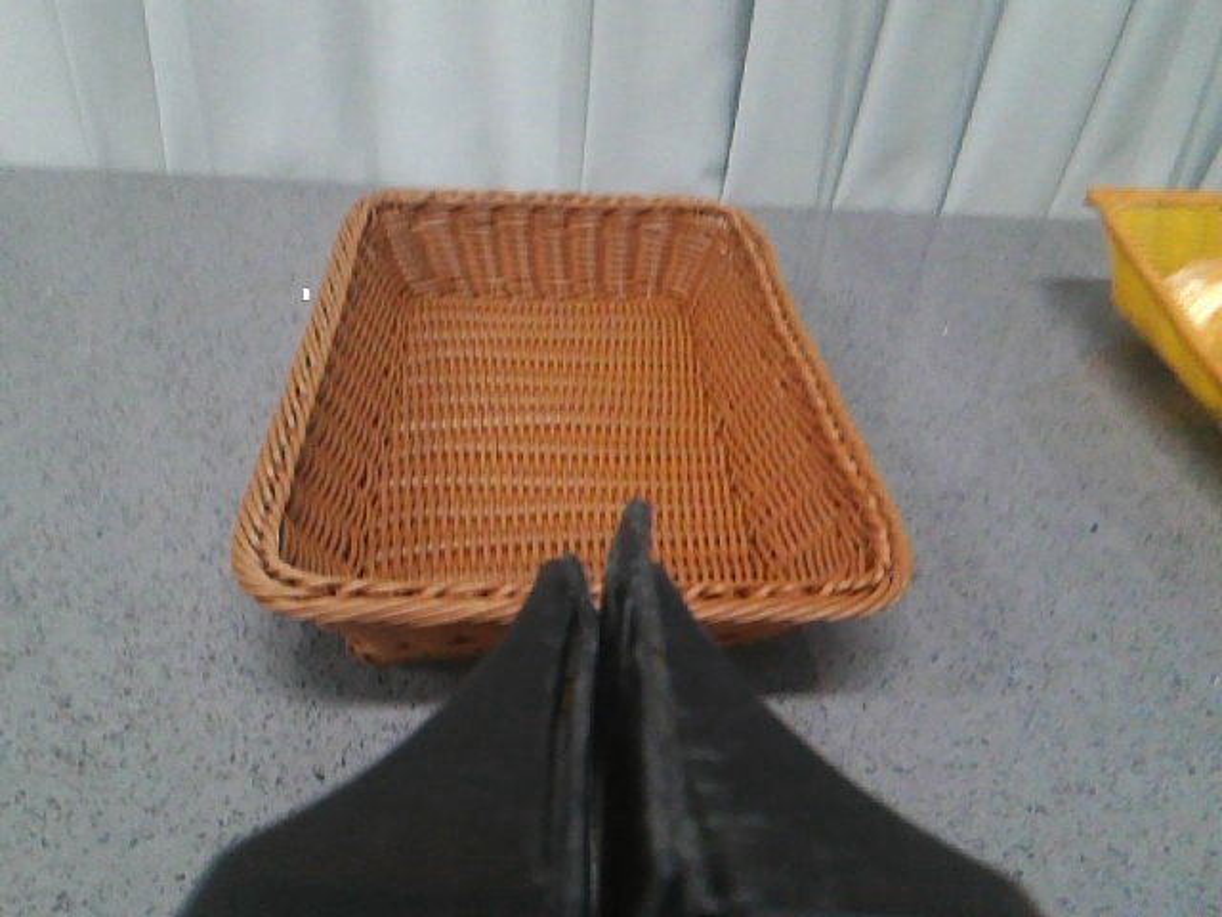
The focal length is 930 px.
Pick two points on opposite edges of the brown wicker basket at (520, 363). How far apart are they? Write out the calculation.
Real size ≈ 24.4 cm
Edge pixels: (269, 434), (839, 398)
Size in the image = √((839 − 269)² + (434 − 398)²) = 571 px
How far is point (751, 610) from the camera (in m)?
0.317
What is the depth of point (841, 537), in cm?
37.6
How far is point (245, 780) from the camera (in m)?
0.324
